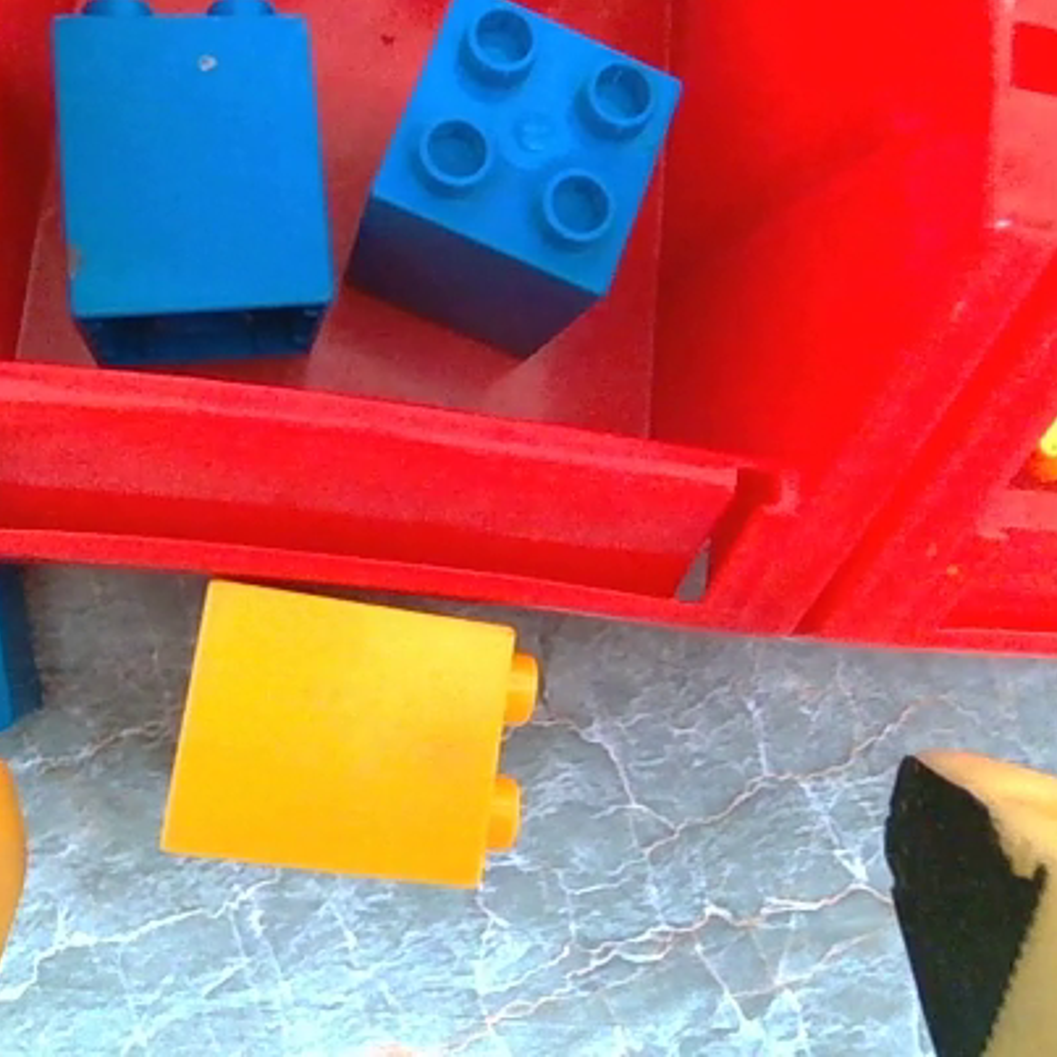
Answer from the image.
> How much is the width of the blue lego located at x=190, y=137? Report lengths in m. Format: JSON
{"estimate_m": 0.031}
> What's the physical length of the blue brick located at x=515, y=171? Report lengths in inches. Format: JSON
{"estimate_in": 1.8}
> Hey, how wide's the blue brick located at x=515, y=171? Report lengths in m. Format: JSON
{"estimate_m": 0.031}
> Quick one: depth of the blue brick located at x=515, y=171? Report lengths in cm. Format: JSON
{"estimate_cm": 12.7}
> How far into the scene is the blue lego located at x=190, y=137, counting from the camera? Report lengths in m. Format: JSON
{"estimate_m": 0.127}
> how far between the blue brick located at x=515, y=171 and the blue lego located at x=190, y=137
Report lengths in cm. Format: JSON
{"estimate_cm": 4.0}
